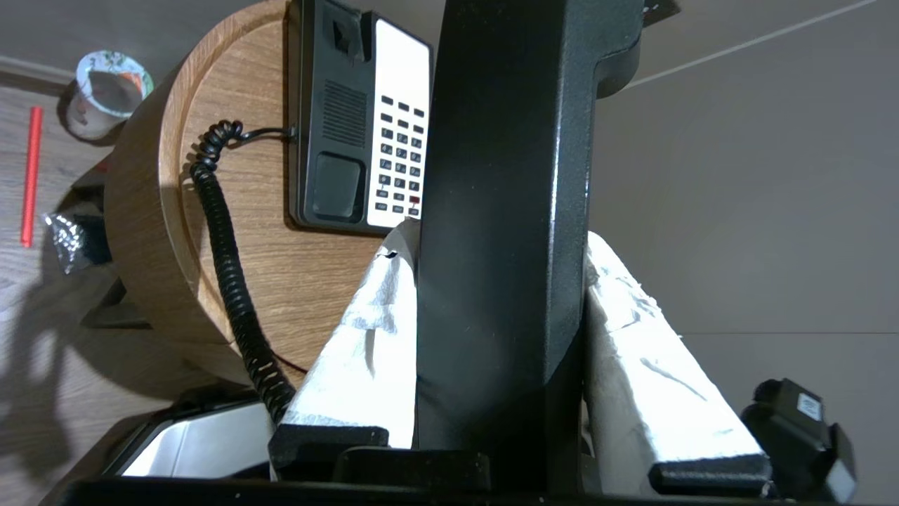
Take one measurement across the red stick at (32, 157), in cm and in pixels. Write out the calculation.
Actual size ≈ 23.5 cm
Edges: (25, 247), (37, 106)
Size in the image = √((37 - 25)² + (247 - 106)²) = 142 px
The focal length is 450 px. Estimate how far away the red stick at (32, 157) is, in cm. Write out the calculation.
Distance from the camera = focal length × actual size / size in the image = 450 × 23.5 / 142 = 74.5 cm
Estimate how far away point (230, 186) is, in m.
0.365
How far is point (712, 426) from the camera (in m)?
0.073
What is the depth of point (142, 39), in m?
0.639
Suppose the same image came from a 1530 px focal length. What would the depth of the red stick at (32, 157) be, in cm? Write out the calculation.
Distance from the camera = focal length × actual size / size in the image = 1530 × 23.5 / 142 = 253.2 cm
